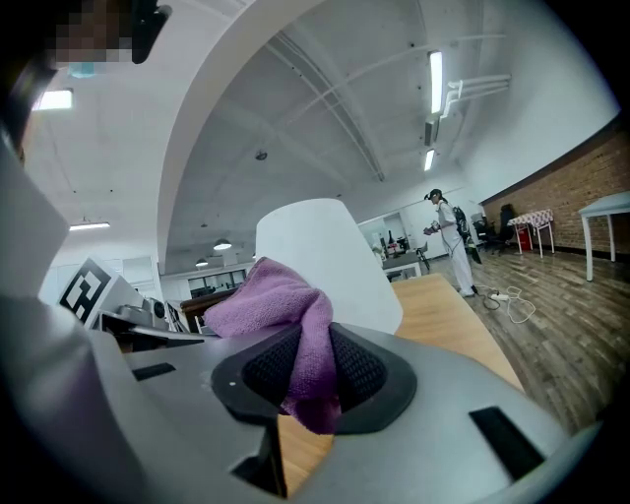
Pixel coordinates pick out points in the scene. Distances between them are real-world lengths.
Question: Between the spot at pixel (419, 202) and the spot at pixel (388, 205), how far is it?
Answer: 121.0 cm.

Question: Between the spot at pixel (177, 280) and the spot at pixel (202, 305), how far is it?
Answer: 767.5 cm.

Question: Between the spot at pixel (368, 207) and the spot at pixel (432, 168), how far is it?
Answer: 289.8 cm.

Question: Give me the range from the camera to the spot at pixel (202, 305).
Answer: 59.5 cm.

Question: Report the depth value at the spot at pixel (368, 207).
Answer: 583.5 cm.

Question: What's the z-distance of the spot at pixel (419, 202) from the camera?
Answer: 466.2 cm.

